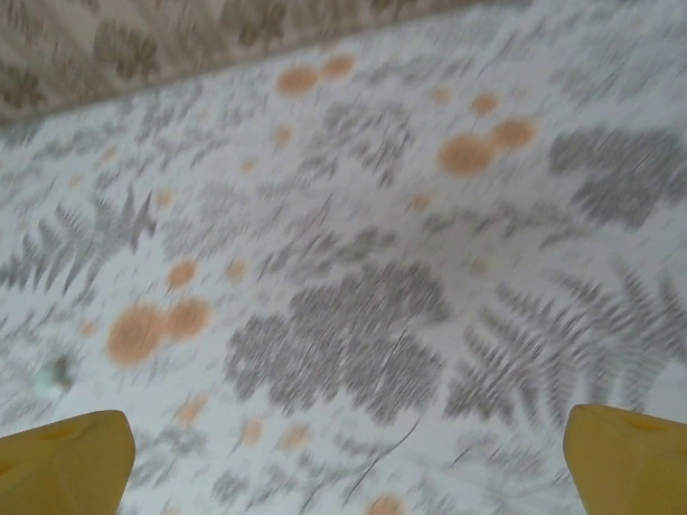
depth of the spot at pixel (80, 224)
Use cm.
38.7
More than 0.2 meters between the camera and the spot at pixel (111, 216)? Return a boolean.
true
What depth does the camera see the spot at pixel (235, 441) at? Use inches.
10.7
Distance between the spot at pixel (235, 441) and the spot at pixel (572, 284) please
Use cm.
23.4
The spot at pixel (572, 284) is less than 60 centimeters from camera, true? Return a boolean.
true
